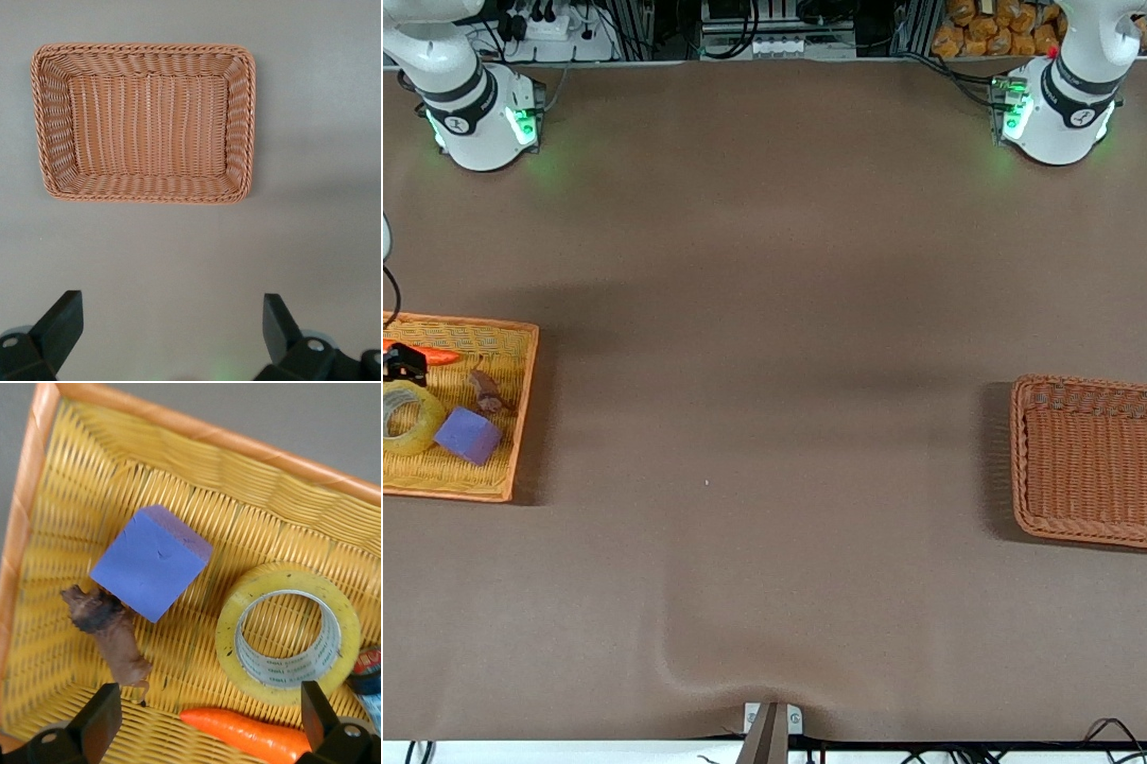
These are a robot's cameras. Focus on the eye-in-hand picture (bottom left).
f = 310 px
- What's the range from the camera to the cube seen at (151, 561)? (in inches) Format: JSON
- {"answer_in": 8.3}
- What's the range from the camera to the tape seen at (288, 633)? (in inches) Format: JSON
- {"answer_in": 11.2}
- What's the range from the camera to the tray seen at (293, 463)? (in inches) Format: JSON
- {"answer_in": 7.7}
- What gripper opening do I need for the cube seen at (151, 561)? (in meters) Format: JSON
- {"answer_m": 0.058}
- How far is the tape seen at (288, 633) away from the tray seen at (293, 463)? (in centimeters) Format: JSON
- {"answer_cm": 15.4}
